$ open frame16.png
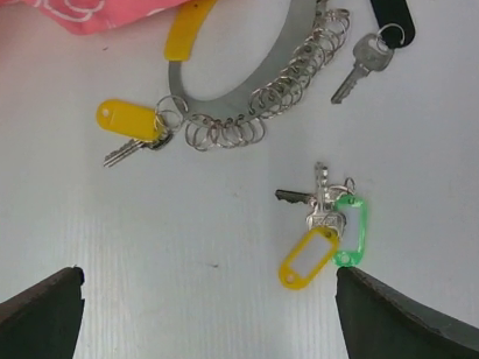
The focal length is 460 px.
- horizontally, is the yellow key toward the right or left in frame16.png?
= right
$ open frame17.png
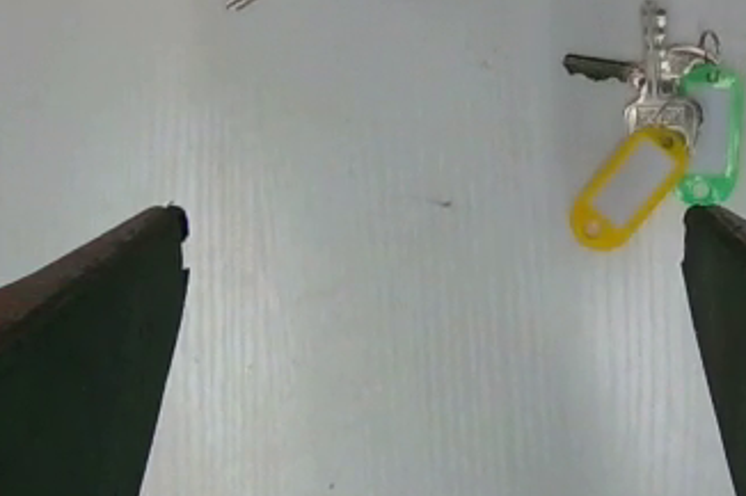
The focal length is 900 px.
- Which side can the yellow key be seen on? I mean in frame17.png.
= right
